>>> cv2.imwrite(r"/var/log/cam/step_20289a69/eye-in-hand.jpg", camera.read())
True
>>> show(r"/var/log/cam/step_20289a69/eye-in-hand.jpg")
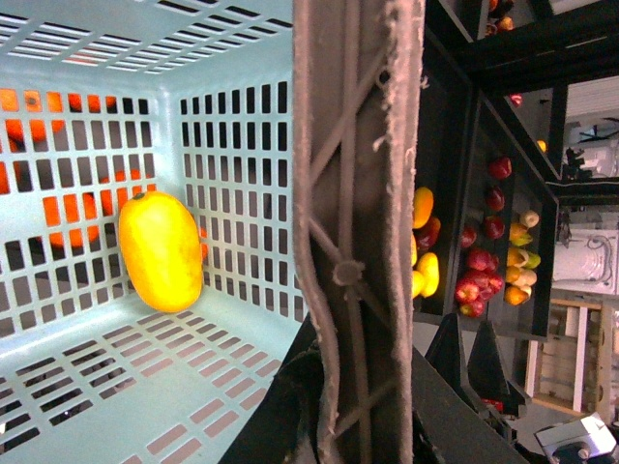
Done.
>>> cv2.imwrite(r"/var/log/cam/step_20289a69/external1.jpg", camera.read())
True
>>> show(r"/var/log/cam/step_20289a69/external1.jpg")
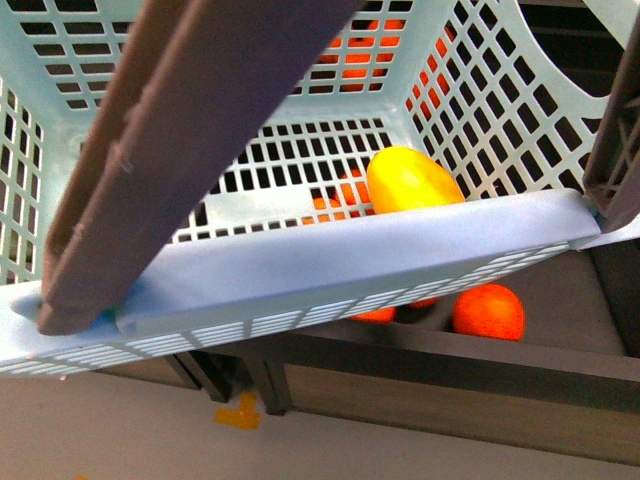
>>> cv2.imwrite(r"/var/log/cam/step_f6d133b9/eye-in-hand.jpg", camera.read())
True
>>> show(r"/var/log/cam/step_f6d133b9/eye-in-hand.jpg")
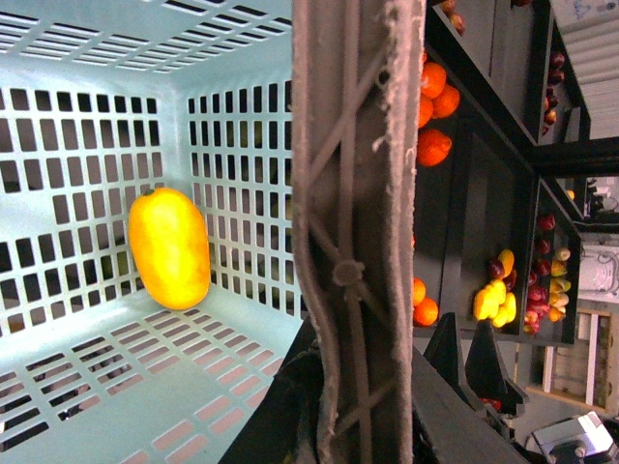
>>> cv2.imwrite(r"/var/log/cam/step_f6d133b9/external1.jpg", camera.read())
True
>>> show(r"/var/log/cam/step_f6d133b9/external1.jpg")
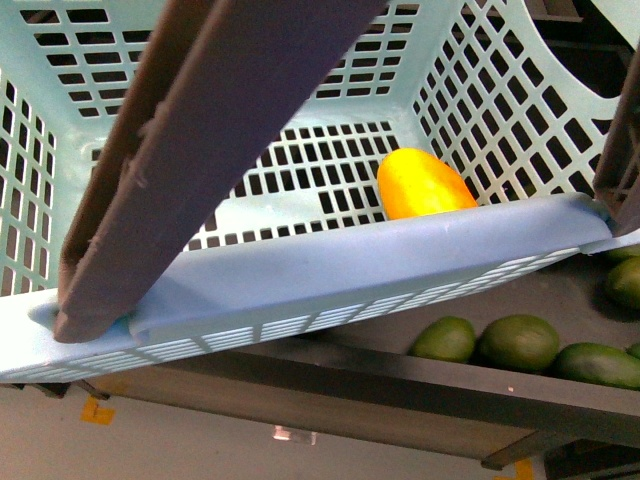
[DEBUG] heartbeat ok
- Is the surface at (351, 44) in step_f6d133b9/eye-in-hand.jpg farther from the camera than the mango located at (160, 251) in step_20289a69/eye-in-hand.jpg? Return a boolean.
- False
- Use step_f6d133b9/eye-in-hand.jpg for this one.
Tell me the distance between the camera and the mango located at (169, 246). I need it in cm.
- ~30.2cm
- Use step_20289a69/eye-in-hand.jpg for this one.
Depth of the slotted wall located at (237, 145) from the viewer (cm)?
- ~30.5cm
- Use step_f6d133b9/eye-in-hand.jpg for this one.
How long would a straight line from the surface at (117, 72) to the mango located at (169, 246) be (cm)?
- ~13.6cm
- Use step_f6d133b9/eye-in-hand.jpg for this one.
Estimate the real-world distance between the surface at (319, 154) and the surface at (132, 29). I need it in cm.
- ~19.8cm
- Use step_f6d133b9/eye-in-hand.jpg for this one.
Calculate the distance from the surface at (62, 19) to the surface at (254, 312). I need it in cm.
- ~23.6cm
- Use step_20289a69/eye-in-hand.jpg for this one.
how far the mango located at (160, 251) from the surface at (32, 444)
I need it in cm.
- ~14.0cm
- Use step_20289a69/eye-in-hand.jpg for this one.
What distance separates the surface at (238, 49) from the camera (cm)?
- ~26.0cm
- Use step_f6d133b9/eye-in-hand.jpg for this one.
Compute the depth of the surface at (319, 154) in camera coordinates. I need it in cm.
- ~6.8cm
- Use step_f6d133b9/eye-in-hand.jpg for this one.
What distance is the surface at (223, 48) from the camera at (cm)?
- ~25.7cm
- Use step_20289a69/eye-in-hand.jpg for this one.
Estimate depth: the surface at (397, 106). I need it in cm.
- ~6.6cm
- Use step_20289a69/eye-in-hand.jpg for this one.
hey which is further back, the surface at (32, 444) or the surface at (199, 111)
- The surface at (199, 111)
